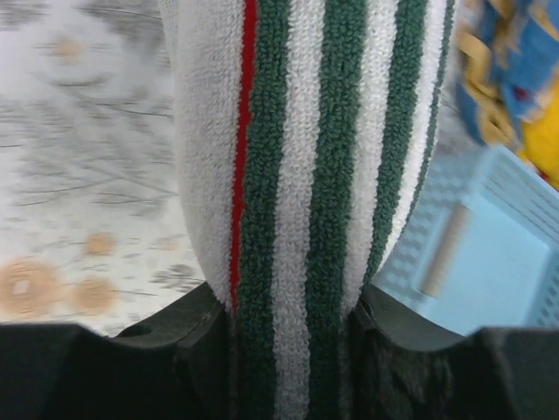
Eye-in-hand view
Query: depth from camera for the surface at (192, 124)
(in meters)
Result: 0.087 meters
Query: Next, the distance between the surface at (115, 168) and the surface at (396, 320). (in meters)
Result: 0.247 meters
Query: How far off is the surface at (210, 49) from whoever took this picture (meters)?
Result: 0.082 meters
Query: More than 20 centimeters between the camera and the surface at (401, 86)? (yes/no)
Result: No
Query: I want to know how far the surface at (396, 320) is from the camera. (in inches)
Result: 3.1 inches
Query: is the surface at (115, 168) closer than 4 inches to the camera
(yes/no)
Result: No
